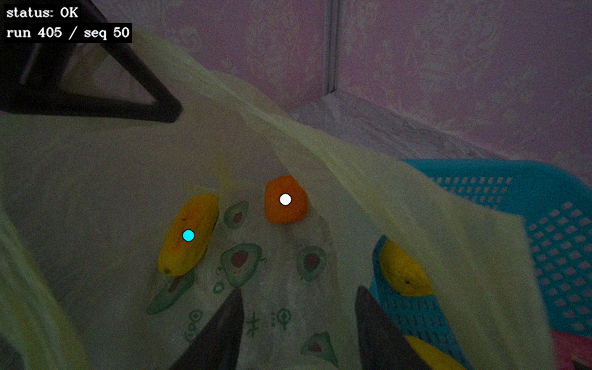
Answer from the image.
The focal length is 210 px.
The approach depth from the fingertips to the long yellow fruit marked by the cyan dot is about 17.1 cm.
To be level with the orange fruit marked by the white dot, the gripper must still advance 20.2 cm.
